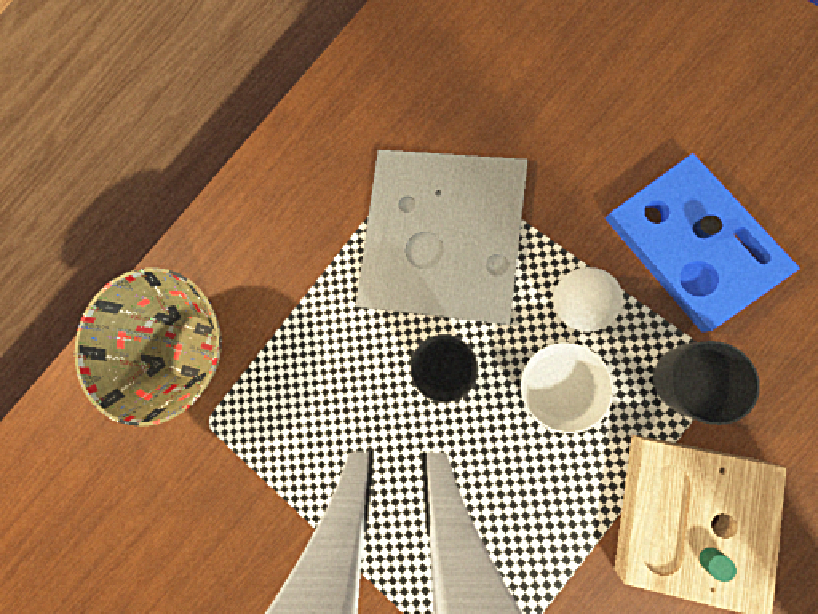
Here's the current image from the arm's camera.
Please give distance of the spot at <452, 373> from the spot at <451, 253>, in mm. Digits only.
137
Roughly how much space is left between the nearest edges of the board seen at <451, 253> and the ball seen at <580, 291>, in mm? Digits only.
44
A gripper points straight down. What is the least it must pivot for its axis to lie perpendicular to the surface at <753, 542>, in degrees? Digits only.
0
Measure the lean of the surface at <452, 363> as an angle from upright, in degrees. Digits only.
90
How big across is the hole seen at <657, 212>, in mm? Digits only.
26
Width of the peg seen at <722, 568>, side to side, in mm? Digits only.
23
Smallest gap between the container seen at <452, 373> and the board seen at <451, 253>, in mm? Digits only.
26
